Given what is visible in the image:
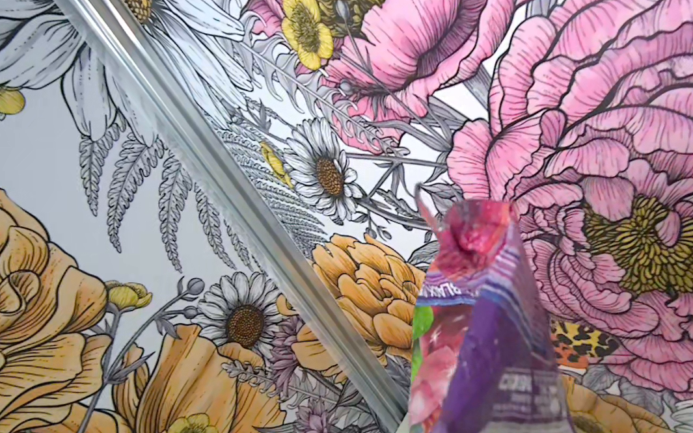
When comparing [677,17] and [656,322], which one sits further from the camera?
[656,322]

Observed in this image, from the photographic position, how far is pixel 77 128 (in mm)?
535

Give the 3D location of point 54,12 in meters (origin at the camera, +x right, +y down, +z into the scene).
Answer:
(-0.286, -0.193, 0.537)

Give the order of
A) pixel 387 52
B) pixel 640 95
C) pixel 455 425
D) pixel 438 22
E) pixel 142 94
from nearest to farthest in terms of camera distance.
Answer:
pixel 455 425 → pixel 640 95 → pixel 438 22 → pixel 387 52 → pixel 142 94

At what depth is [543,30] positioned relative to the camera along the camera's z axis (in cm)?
27.0

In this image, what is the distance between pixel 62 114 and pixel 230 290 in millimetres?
245

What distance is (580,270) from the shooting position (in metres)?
0.347

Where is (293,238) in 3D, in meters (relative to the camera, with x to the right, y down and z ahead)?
(-0.064, 0.030, 0.624)

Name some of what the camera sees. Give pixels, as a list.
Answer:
- purple packet [475,350]

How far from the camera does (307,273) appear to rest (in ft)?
2.113

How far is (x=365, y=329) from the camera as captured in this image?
0.656m

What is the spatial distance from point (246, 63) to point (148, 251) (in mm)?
233

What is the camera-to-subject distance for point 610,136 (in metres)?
0.274

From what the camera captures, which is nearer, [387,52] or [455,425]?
[455,425]

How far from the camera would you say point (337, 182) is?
49.4 cm

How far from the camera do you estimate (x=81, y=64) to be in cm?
54.4

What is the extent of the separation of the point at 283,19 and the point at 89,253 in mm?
310

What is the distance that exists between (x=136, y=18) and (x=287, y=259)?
11.93 inches
